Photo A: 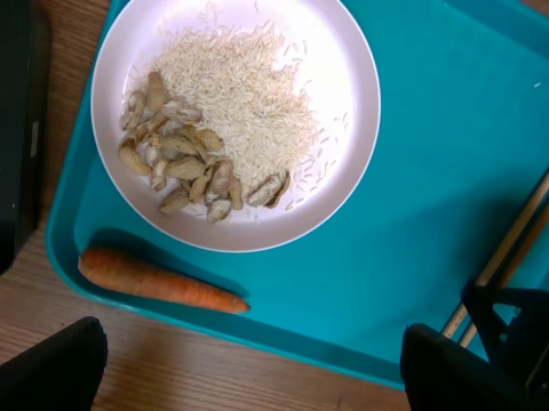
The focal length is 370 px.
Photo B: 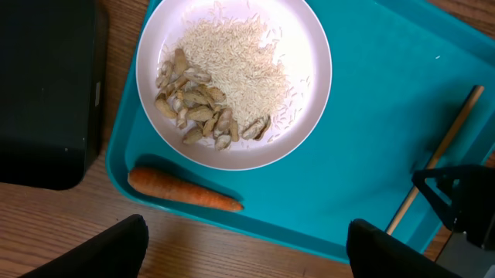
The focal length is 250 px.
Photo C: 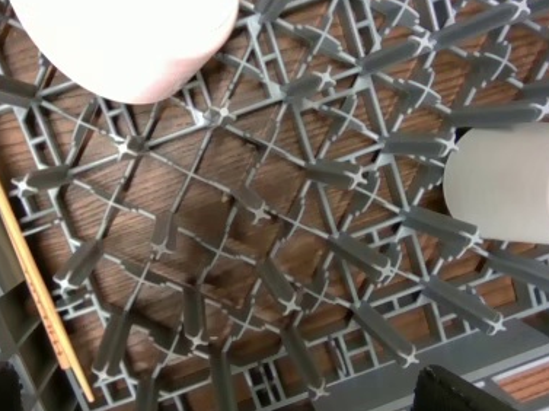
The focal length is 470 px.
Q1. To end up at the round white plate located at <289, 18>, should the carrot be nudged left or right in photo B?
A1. right

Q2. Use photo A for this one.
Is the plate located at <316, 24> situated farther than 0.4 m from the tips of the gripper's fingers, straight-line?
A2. No

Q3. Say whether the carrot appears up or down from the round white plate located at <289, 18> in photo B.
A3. down

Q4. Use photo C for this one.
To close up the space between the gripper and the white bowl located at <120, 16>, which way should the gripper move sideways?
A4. left

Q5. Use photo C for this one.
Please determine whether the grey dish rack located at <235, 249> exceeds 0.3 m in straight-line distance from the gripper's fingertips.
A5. No

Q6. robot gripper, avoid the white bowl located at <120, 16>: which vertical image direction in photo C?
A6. down

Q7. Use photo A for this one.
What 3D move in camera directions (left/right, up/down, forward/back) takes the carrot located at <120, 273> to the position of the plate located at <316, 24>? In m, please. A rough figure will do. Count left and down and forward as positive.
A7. [-0.13, -0.16, -0.02]

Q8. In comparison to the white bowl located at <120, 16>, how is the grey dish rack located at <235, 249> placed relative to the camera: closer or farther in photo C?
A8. farther

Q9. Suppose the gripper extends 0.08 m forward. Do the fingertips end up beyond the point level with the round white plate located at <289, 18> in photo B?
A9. No

